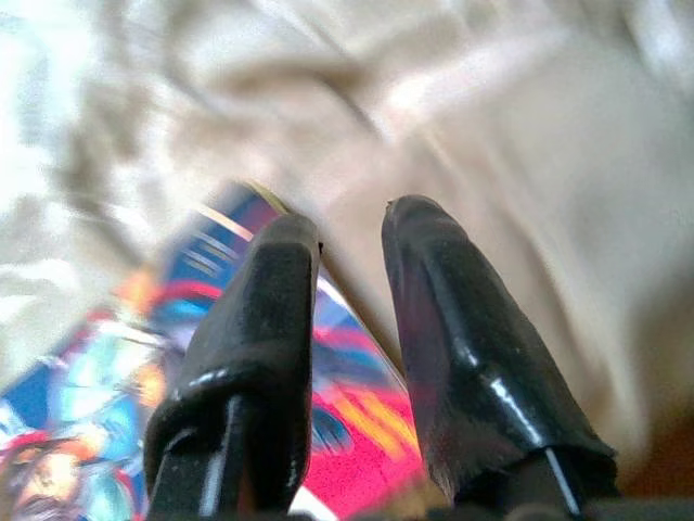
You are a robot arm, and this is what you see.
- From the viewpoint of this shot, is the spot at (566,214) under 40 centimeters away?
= Yes.
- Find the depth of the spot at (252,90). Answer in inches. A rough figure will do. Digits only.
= 9
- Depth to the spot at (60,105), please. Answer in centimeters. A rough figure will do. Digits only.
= 27
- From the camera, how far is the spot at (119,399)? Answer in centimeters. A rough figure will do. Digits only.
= 21
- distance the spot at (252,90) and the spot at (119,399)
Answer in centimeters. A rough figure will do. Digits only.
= 17
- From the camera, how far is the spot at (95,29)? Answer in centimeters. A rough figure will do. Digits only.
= 28
